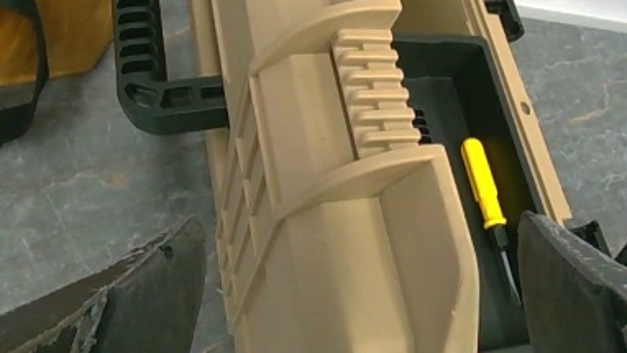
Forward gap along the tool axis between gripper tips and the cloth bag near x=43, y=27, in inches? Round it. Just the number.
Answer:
10
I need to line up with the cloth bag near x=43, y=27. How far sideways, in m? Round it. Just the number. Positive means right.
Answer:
-0.22
